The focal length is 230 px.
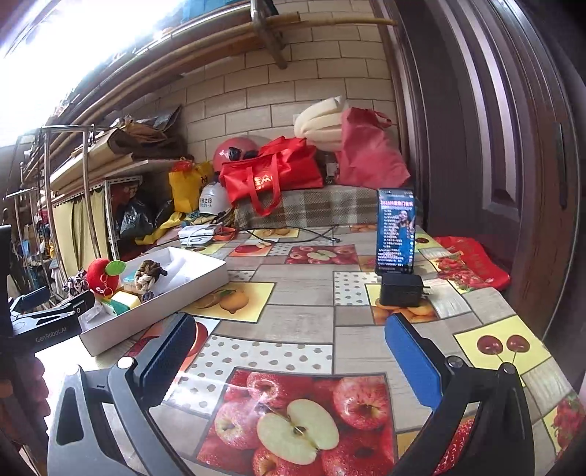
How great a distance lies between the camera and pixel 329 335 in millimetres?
269

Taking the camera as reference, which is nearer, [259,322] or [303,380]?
[303,380]

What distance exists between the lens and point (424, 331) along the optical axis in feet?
0.797

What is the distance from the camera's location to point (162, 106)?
1144 millimetres

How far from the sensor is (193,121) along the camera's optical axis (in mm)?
1153

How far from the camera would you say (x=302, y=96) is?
1017 millimetres

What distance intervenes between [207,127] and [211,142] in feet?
0.351

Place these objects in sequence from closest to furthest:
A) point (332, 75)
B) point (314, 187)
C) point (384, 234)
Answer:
point (384, 234), point (314, 187), point (332, 75)

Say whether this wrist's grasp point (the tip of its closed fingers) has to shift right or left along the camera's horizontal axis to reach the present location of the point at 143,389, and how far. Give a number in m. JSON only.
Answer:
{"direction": "left", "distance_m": 0.050}

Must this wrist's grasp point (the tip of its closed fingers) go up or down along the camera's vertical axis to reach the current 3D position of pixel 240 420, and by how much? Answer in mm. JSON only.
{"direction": "down", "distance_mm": 118}

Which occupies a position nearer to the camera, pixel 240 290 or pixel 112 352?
pixel 112 352

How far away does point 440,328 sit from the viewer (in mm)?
240

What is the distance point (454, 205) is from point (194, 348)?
92.3 centimetres

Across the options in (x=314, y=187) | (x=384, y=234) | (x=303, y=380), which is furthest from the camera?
(x=314, y=187)

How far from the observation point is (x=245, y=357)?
9.45 inches

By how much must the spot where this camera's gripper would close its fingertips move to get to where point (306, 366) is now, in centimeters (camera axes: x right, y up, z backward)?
(1.7, -9.1, -9.2)

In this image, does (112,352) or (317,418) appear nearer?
(317,418)

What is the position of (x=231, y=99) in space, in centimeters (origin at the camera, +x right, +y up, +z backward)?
(-34.2, 86.6, -107.9)

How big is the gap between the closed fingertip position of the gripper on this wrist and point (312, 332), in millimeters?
165

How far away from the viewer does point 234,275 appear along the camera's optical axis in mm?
455

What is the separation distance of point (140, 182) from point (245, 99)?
0.819 meters

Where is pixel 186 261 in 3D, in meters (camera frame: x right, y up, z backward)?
(-0.242, -0.032, -0.491)

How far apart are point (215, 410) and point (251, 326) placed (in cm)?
14.1

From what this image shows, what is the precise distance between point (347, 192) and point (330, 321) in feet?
1.998

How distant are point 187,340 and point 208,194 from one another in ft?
3.443

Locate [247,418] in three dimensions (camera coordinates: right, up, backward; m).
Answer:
(-0.039, -0.153, -0.158)

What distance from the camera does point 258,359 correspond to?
0.775 feet
